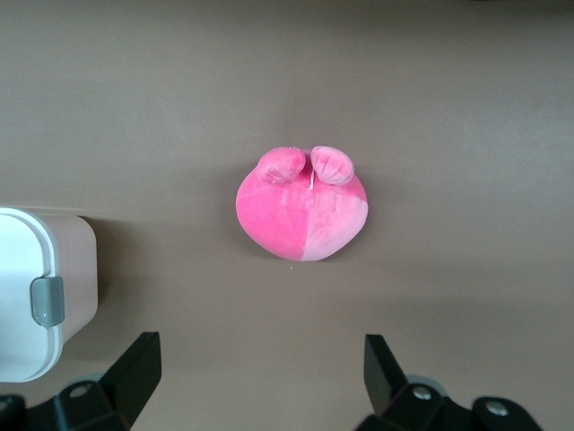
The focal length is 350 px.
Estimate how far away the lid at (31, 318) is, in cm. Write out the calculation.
Actual size ≈ 22.5 cm
Edges: (31, 215), (31, 379)
Apparent size = 379 − 215 = 164 px
Distance = focal length × actual size ÷ apparent size = 350 × 22.5 ÷ 164 = 48.0 cm
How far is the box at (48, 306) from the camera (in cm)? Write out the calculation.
Actual size ≈ 21.2 cm
Edges: (48, 215), (48, 369)
Apparent size = 369 − 215 = 154 px
Distance = focal length × actual size ÷ apparent size = 350 × 21.2 ÷ 154 = 48.2 cm
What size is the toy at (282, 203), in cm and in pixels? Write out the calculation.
Actual size ≈ 18.7 cm
Edges: (236, 203), (367, 203)
Apparent size = 367 − 236 = 131 px
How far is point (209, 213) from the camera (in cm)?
57.9
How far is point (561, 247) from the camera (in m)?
0.559
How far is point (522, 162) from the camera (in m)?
0.547
